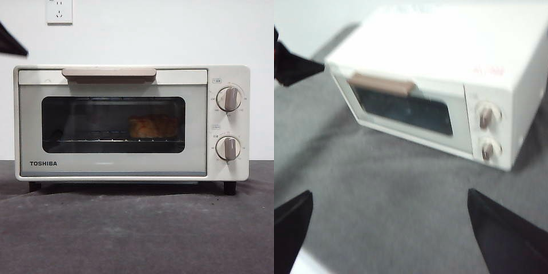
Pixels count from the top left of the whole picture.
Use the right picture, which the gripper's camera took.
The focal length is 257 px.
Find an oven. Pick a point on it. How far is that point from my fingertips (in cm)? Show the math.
Where the fingertips would meet: at (391, 197), depth ~ 12.3 cm
Oven: at (459, 57), depth ~ 39.0 cm
Forward = object depth - fingertip depth = 39.0 - 12.3 = 26.7 cm
Right of the fingertips ~ 10.4 cm
Down from the fingertips ~ -14.9 cm
Total distance = sqrt(forward**2 + right**2 + down**2) = sqrt(26.7**2 + 10.4**2 + (-14.9)**2) = 32.3 cm
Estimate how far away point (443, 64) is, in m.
0.390
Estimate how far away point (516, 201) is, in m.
0.426
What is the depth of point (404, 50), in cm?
45.2
